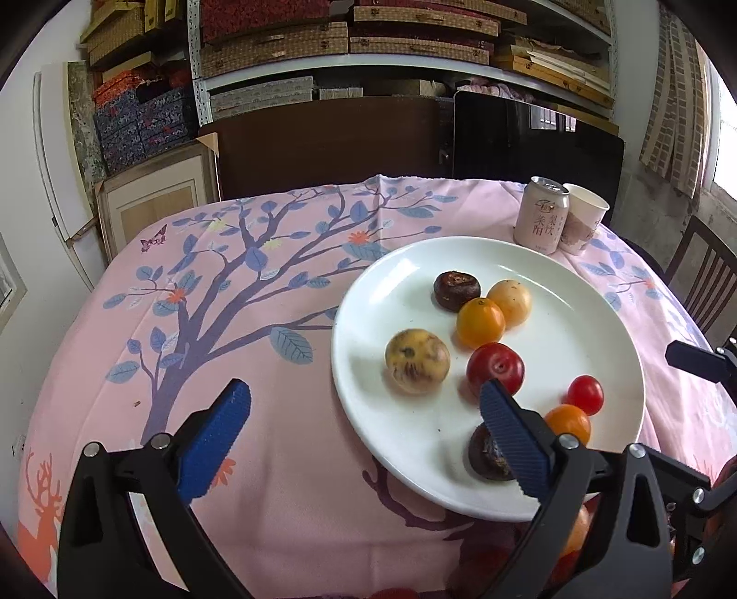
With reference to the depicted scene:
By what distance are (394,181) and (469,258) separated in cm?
27.4

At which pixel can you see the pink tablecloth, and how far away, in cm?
(257, 322), 24.0 cm

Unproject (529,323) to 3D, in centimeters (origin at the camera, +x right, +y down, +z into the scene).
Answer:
(14.9, 1.7, 22.6)

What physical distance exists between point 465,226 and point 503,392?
0.312 meters

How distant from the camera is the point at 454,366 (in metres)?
0.198

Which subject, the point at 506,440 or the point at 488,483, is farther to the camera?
the point at 488,483

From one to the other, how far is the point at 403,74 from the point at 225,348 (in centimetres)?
115.4

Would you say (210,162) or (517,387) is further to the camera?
(210,162)

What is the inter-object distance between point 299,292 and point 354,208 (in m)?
0.178

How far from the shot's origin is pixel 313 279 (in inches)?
11.40

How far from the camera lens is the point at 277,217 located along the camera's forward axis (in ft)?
1.269

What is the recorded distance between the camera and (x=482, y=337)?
0.623 ft

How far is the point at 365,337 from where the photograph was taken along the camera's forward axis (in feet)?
0.672

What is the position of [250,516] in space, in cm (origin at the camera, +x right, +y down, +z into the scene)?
(-6.8, 12.7, 12.5)

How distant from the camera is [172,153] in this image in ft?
2.550

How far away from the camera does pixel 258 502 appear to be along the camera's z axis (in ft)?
0.434

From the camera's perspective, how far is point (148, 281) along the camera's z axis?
297mm

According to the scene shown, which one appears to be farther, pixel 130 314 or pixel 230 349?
pixel 130 314
